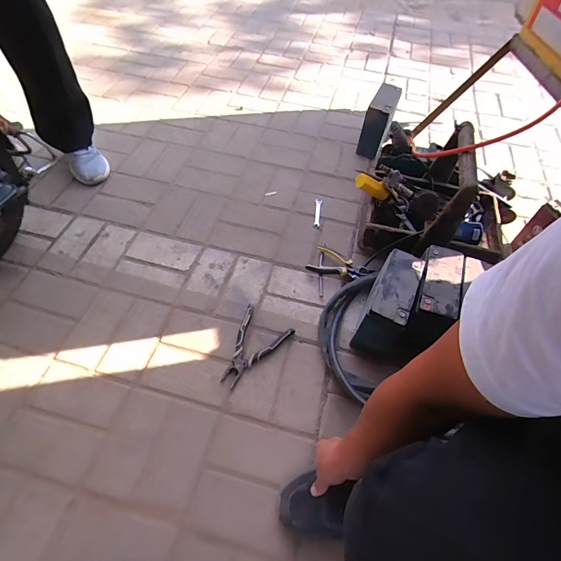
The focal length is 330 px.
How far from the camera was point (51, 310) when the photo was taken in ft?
2.602

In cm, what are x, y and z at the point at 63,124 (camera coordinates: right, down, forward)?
(-62.1, -44.7, 94.3)

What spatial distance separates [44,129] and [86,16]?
1.217 meters

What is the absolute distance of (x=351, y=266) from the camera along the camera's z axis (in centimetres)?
85.5

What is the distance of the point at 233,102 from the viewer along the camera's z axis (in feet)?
4.261

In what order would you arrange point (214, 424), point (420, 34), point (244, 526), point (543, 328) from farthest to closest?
point (420, 34)
point (214, 424)
point (244, 526)
point (543, 328)

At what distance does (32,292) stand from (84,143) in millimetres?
498

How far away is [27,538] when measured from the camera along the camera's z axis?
559 mm

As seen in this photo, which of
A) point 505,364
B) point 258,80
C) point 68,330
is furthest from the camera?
point 258,80

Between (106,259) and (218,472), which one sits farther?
(106,259)

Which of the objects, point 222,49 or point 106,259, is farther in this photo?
point 222,49

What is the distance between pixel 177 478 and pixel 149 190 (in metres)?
0.792

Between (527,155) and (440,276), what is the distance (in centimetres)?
83.8

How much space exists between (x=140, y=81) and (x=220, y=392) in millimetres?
1294

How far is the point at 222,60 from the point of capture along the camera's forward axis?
1.450 metres

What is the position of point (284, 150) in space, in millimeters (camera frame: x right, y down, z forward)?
(14, -453, 1147)

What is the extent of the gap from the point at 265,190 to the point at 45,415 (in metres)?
0.793

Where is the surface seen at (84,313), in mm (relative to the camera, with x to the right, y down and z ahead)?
(-473, 80, 798)

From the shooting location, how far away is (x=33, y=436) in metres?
0.642

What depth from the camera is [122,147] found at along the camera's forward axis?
1.120 metres

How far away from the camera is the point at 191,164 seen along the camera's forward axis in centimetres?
108.7

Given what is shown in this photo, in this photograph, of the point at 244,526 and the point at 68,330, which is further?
the point at 68,330

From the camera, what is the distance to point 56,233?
91.9 centimetres
